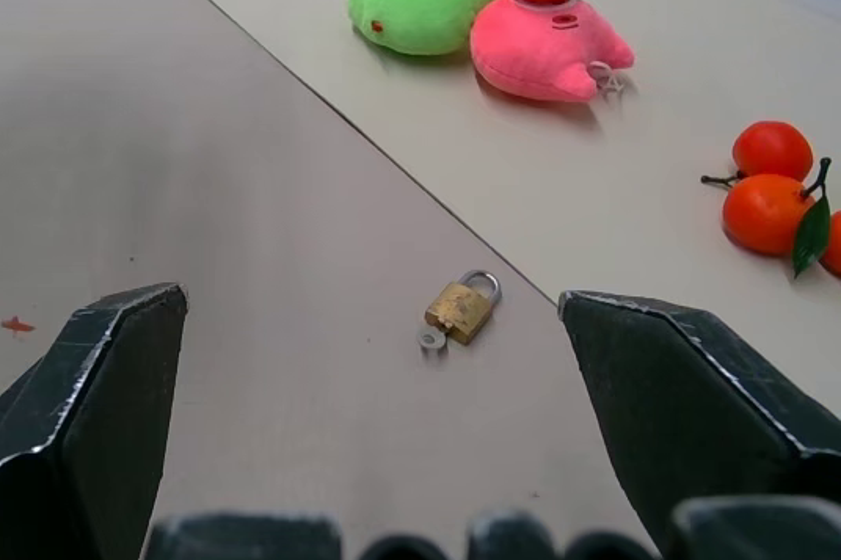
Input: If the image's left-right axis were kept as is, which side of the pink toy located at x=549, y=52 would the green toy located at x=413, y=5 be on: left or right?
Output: Left
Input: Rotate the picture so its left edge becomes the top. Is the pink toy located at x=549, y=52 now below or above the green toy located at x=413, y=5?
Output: Below
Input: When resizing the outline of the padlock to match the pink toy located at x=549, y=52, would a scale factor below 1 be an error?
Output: Yes
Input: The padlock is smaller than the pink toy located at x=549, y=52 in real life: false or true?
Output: True
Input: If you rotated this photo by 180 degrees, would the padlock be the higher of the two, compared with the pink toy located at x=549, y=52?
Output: Yes
